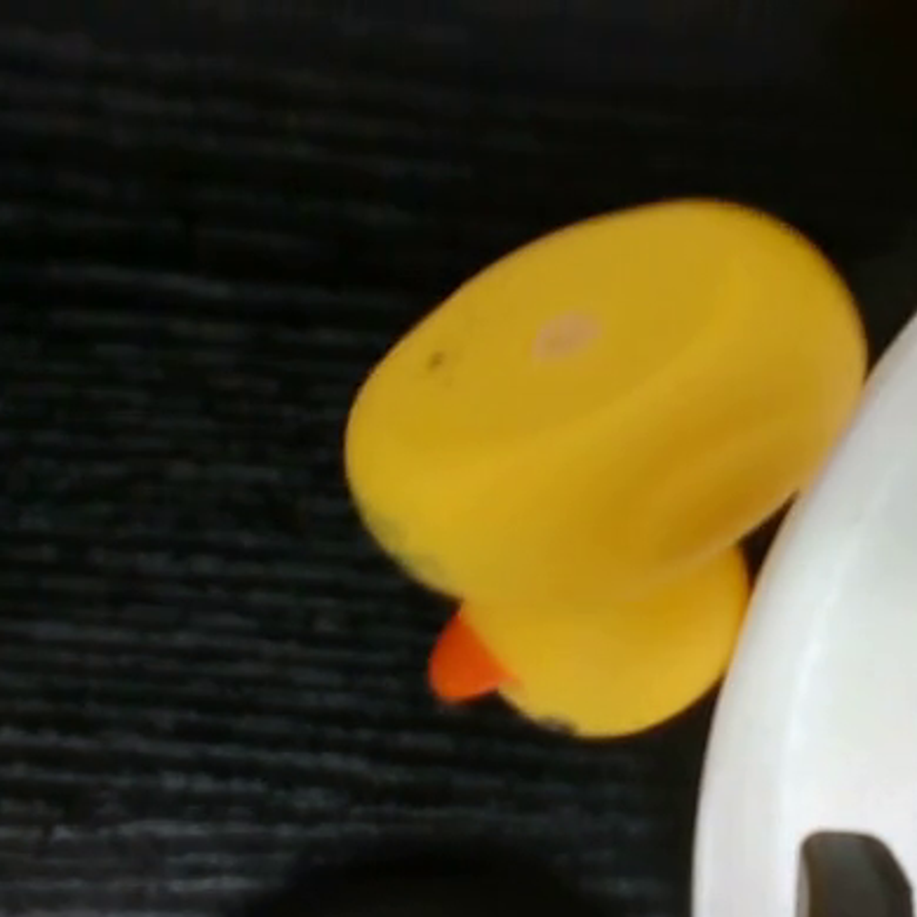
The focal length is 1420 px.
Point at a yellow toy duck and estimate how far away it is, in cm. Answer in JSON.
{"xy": [572, 445], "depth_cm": 14.0}
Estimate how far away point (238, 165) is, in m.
0.165
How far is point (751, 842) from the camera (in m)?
0.172
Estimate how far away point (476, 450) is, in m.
0.141
